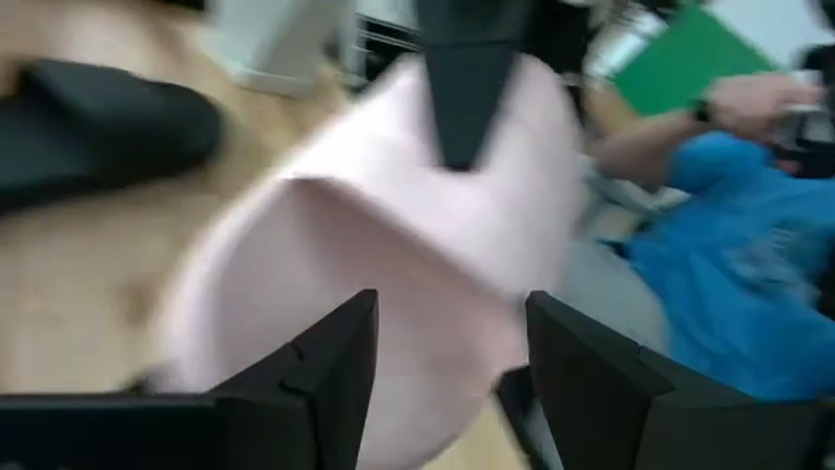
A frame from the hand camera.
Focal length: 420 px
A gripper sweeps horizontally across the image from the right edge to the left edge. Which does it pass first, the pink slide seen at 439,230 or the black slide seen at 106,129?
the pink slide

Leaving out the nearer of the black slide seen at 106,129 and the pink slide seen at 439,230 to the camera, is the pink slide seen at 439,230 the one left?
no

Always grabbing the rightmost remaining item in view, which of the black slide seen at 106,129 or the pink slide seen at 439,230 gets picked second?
the black slide

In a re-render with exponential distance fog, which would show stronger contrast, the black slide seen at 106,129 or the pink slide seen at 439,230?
the pink slide

